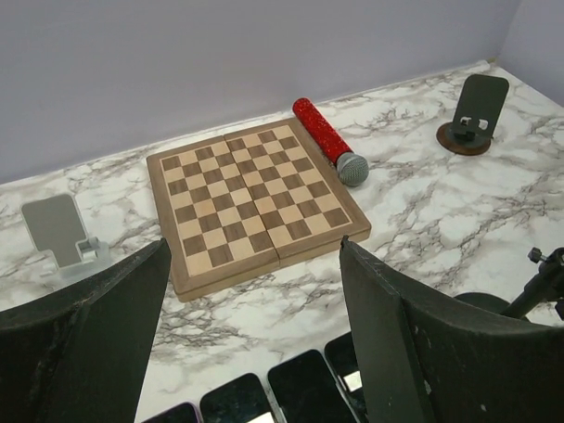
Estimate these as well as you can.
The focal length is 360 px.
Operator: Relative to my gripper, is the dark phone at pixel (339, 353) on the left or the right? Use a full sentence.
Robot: In this image, the dark phone at pixel (339, 353) sits on the gripper's right.
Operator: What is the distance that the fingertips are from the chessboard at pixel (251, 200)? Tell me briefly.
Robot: Distance from the fingertips to the chessboard: 41.5 cm.
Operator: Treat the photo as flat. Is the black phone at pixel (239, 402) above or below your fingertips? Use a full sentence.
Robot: The black phone at pixel (239, 402) appears below the fingertips in the photo.
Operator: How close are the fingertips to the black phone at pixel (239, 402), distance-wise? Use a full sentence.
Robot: Measured from the fingertips, the black phone at pixel (239, 402) is 31.5 cm away.
